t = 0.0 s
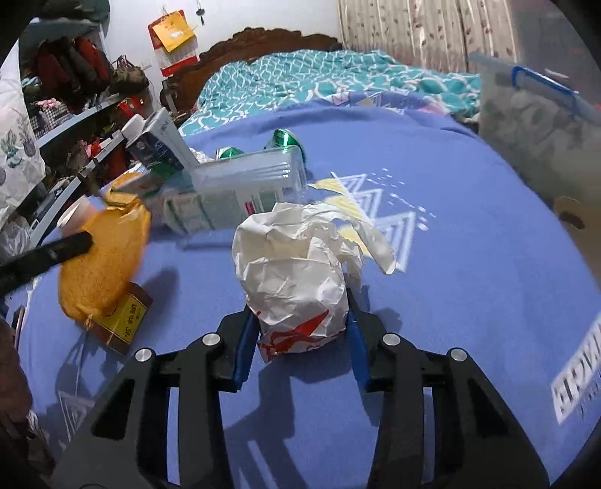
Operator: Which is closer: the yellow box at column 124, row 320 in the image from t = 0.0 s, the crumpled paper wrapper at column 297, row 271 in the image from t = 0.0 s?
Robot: The closer one is the crumpled paper wrapper.
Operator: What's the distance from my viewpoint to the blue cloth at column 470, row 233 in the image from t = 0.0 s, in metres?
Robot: The blue cloth at column 470, row 233 in the image from t = 0.0 s sits about 0.161 m away.
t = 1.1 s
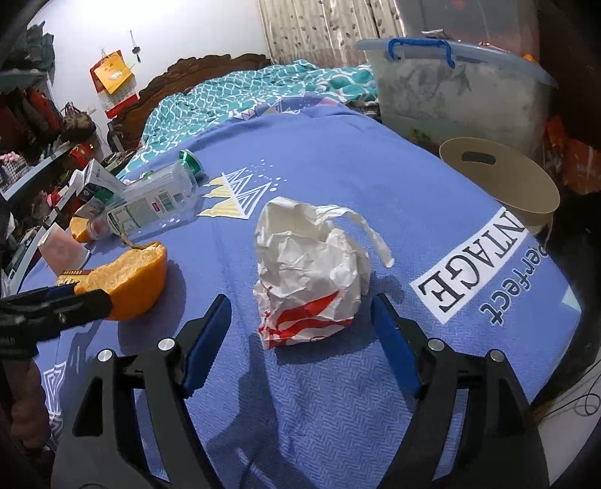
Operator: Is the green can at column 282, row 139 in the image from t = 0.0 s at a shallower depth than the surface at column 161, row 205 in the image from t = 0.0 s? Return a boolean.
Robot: False
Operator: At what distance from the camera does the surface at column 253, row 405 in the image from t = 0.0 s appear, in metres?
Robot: I'd estimate 0.105 m.
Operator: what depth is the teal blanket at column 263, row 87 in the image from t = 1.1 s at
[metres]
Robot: I'd say 1.367 m.
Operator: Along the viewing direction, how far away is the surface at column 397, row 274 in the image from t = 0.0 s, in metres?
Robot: The depth is 0.151 m.
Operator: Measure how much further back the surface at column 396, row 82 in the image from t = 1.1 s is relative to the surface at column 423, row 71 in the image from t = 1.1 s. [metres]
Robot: About 0.086 m.
